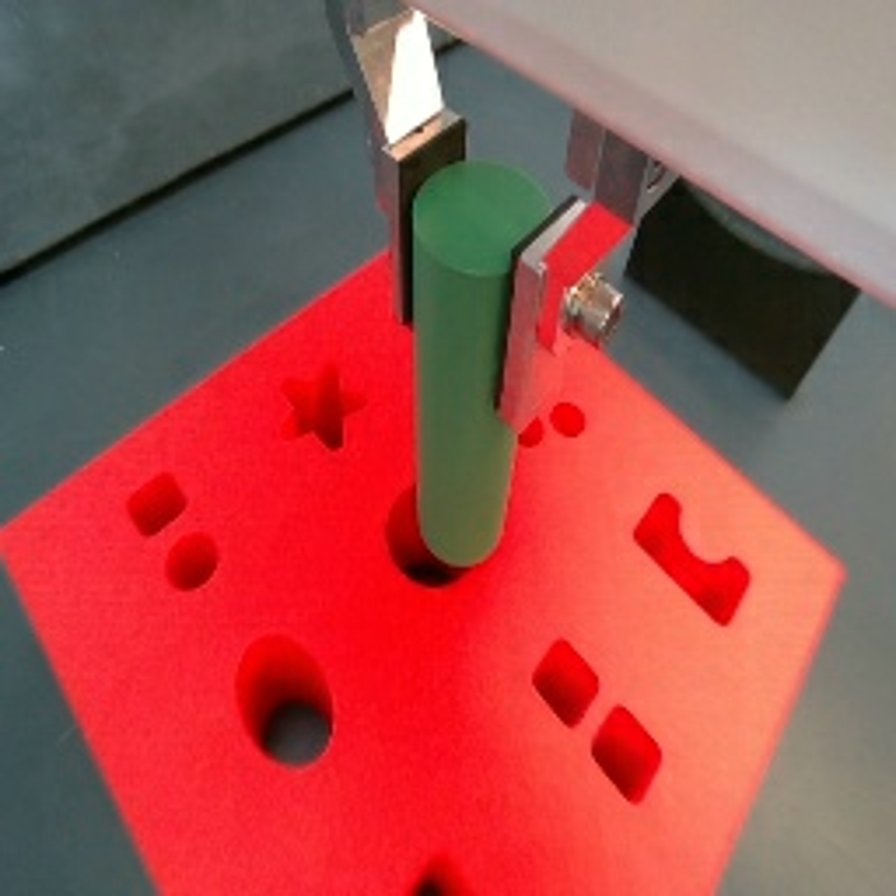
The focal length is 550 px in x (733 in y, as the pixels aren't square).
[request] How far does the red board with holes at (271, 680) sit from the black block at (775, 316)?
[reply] 30.3 centimetres.
